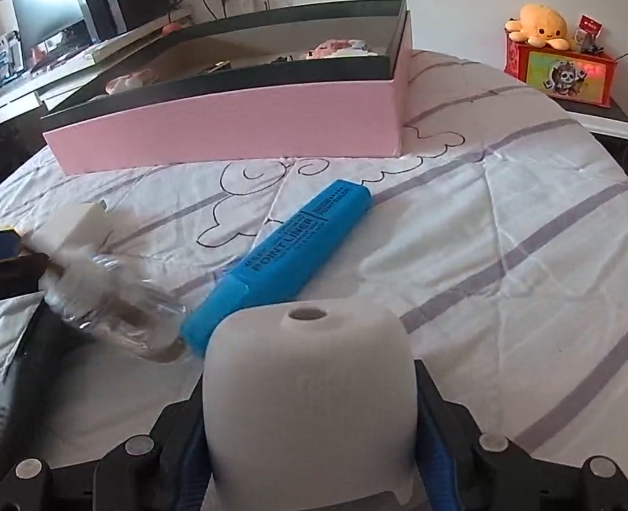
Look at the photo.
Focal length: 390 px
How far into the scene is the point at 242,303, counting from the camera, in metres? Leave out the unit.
0.137
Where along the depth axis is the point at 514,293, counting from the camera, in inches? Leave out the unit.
5.2
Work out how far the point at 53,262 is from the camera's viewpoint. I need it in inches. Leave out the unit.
5.6
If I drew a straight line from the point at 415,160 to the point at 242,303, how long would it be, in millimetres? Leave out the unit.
128
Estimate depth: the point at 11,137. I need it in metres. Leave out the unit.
1.494
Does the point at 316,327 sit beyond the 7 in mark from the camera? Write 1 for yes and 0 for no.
0
